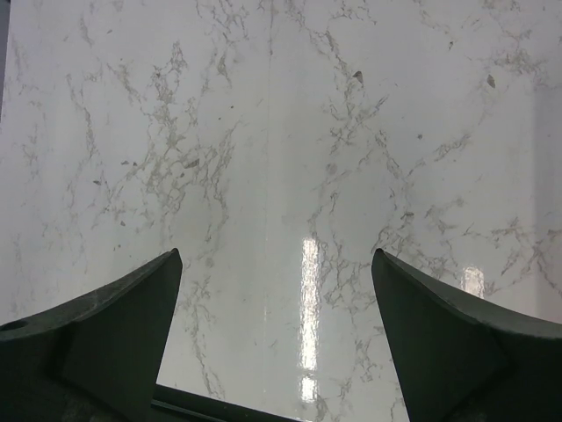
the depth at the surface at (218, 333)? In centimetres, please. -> About 42.7 cm.
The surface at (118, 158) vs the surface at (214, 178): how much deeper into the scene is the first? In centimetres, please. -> About 7.6 cm.
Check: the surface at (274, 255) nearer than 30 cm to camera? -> No.
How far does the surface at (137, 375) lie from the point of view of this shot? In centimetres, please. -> About 10.5 cm.
